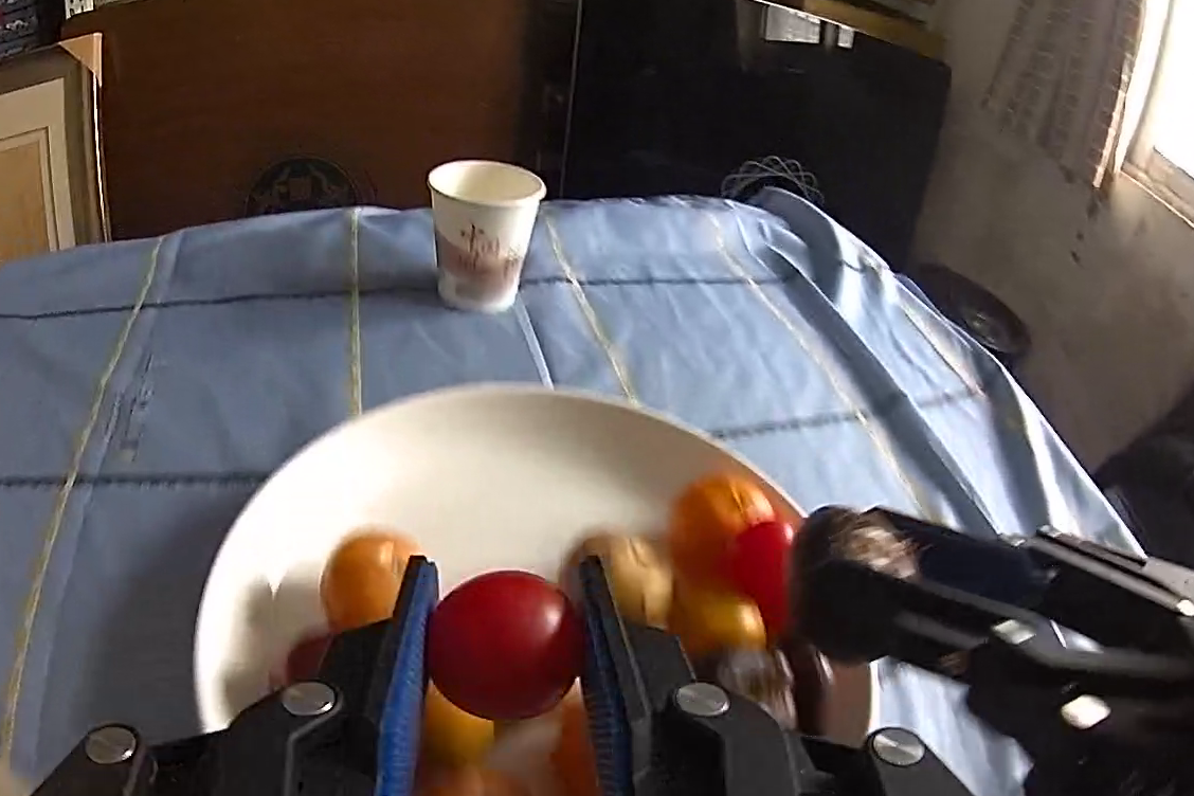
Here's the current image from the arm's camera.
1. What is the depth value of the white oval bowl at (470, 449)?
Maybe 30.7 centimetres.
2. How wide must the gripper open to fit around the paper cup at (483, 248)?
Roughly 6.2 centimetres.
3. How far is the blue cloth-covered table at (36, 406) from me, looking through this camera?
I'd estimate 31.9 centimetres.
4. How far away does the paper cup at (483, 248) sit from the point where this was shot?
Somewhere near 39.4 centimetres.
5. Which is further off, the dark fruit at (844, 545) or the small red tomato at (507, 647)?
I think the dark fruit.
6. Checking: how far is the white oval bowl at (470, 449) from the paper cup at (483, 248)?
Somewhere around 14.8 centimetres.
